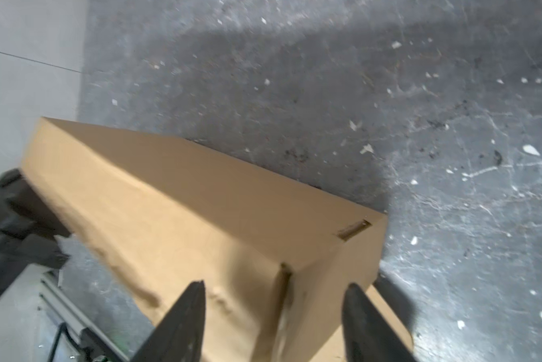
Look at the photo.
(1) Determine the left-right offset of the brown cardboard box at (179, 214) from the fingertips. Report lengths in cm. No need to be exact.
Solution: left by 4cm
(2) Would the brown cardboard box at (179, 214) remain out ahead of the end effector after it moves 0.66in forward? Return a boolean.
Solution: true
